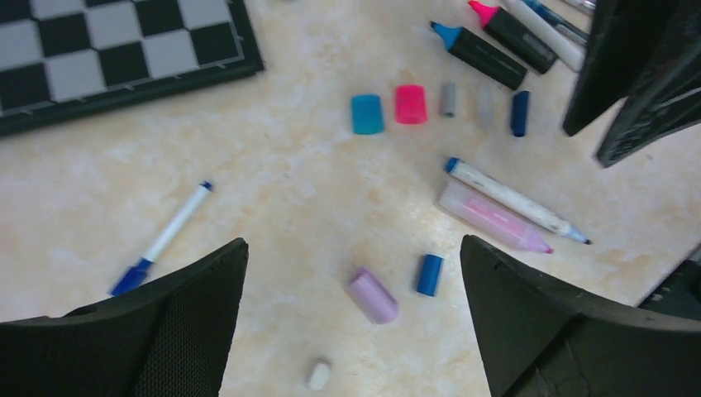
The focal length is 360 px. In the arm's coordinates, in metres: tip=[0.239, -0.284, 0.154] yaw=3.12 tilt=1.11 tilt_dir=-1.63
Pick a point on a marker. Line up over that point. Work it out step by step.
Marker: at (465, 45)
Spot straight below the gripper: (340, 265)
Error right in the picture ~ 0.107 m
Error up in the picture ~ 0.192 m
Picture right, in the arm's axes = (cos(yaw), sin(yaw)) = (cos(3.12), sin(3.12)) = (-1.000, 0.022)
Picture up, in the arm's axes = (-sin(yaw), cos(yaw)) = (-0.022, -1.000)
Move = error right * picture right + error up * picture up = 0.107 * (-1.000, 0.022) + 0.192 * (-0.022, -1.000) = (-0.111, -0.190) m
Goal = tip + move = (0.239, -0.284) + (-0.111, -0.190) = (0.128, -0.474) m
Distance to move = sqrt((-0.111)**2 + (-0.190)**2) = 0.220 m
Lined up already (within 0.02 m)? 0.220 >= 0.02, so no
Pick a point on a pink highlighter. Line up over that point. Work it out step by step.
Pink highlighter: at (509, 229)
Spot straight below the gripper: (340, 265)
Error right in the picture ~ 0.135 m
Error up in the picture ~ 0.029 m
Picture right, in the arm's axes = (cos(yaw), sin(yaw)) = (cos(3.12), sin(3.12)) = (-1.000, 0.022)
Picture up, in the arm's axes = (-sin(yaw), cos(yaw)) = (-0.022, -1.000)
Move = error right * picture right + error up * picture up = 0.135 * (-1.000, 0.022) + 0.029 * (-0.022, -1.000) = (-0.136, -0.026) m
Goal = tip + move = (0.239, -0.284) + (-0.136, -0.026) = (0.103, -0.310) m
Distance to move = sqrt((-0.136)**2 + (-0.026)**2) = 0.138 m
Lined up already (within 0.02 m)? 0.138 >= 0.02, so no
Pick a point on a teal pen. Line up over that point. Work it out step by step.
Teal pen: at (550, 16)
Spot straight below the gripper: (340, 265)
Error right in the picture ~ 0.199 m
Error up in the picture ~ 0.237 m
Picture right, in the arm's axes = (cos(yaw), sin(yaw)) = (cos(3.12), sin(3.12)) = (-1.000, 0.022)
Picture up, in the arm's axes = (-sin(yaw), cos(yaw)) = (-0.022, -1.000)
Move = error right * picture right + error up * picture up = 0.199 * (-1.000, 0.022) + 0.237 * (-0.022, -1.000) = (-0.204, -0.233) m
Goal = tip + move = (0.239, -0.284) + (-0.204, -0.233) = (0.035, -0.517) m
Distance to move = sqrt((-0.204)**2 + (-0.233)**2) = 0.310 m
Lined up already (within 0.02 m)? 0.310 >= 0.02, so no
